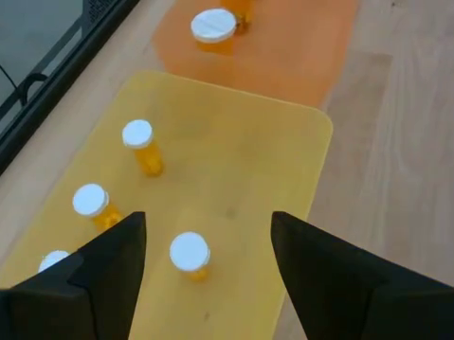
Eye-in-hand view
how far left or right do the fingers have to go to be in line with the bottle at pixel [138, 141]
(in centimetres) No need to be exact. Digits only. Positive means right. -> -5
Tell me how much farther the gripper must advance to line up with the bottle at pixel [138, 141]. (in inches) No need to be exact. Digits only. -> 6
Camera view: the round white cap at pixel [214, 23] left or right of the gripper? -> right
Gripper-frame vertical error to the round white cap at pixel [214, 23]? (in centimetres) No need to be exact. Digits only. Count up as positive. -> 9
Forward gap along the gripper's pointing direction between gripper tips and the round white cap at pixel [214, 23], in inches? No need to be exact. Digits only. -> 10
